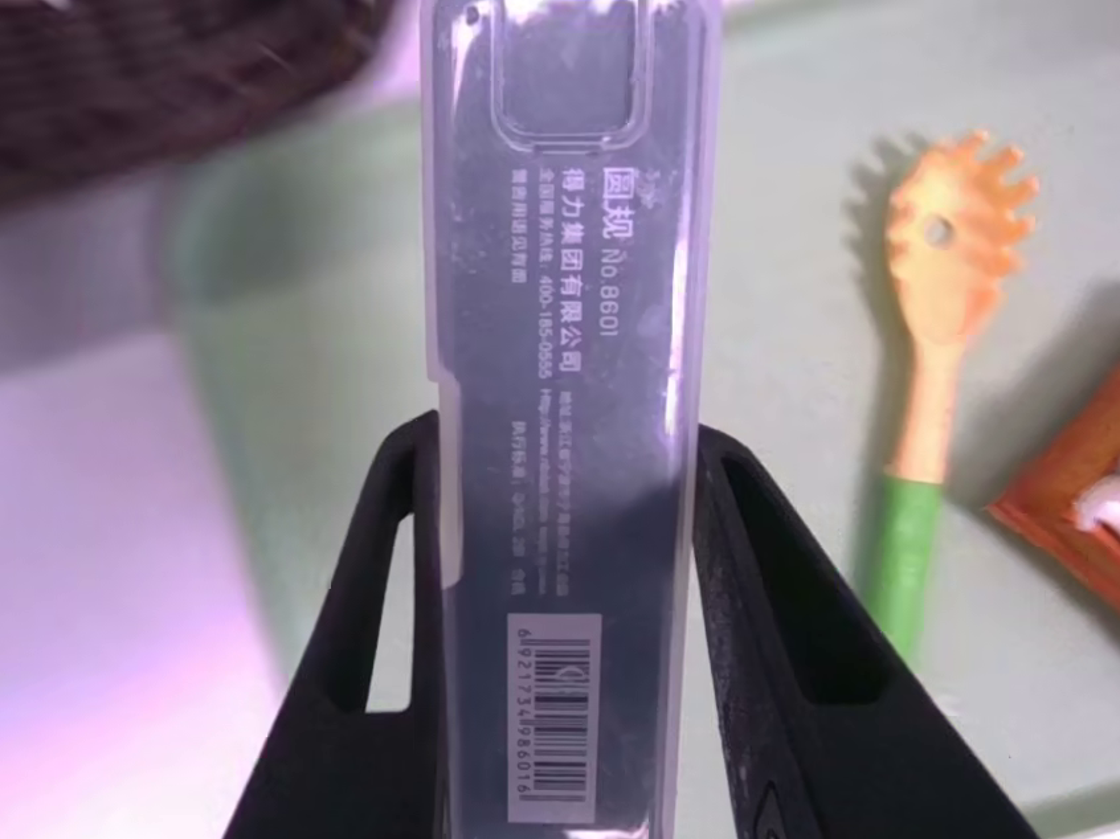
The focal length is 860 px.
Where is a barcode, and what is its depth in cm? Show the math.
Pixel: (550, 639)
Endpoints: (554, 614), (554, 823)
Span in pixels = 823 - 614 = 209 px
Physical span ~ 4.0 cm
Distance = focal length * physical span / span in pixels = 860 * 4.0 / 209 = 16.5 cm
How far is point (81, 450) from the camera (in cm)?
26.1
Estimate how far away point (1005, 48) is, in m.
0.252
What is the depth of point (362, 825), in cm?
8.8
